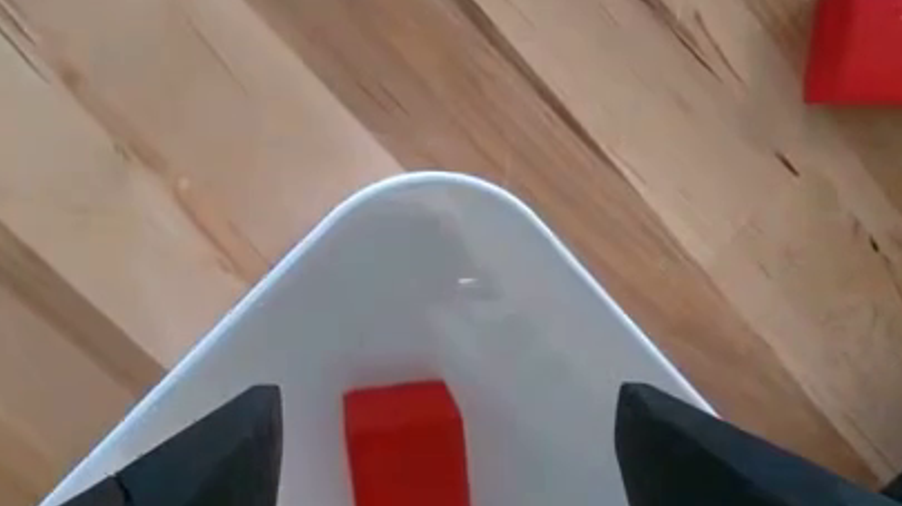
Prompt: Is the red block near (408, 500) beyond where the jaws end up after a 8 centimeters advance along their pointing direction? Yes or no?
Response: No

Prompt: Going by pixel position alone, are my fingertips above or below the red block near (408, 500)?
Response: In the photo, the fingertips are above the red block near (408, 500).

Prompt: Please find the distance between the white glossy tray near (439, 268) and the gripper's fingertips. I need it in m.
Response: Close to 0.101 meters.

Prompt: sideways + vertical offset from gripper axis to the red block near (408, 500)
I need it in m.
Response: The gripper should go 0.005 meters to the left and 0.056 meters down.

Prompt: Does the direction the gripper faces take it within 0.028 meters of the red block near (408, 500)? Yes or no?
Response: No

